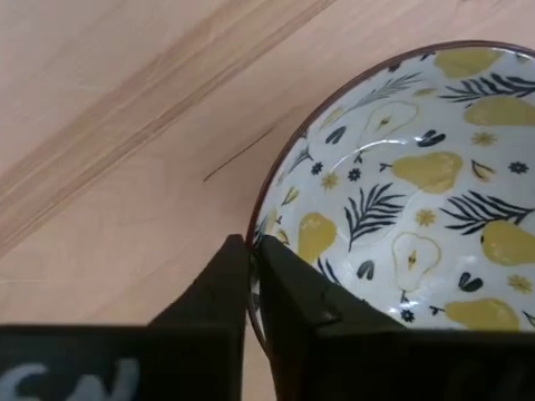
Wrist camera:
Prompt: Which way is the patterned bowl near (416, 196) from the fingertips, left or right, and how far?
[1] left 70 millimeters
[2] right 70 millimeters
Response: [2] right 70 millimeters

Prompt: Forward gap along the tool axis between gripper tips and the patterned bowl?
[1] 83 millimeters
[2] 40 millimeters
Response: [2] 40 millimeters

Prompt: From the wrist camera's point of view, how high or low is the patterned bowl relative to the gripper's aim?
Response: up 7 millimeters

